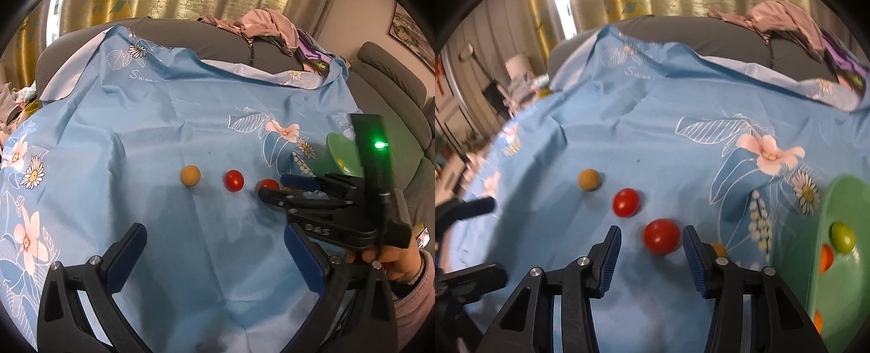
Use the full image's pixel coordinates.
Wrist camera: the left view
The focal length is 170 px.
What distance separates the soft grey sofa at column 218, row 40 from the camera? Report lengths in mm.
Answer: 412 mm.
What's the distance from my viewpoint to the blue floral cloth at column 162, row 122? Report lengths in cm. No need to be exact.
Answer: 23 cm.
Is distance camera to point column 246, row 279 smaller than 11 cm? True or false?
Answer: False.
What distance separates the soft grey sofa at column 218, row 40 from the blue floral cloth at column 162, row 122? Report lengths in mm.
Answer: 415 mm.
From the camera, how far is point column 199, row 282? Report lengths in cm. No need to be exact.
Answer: 15 cm.
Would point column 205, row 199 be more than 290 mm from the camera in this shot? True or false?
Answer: False.
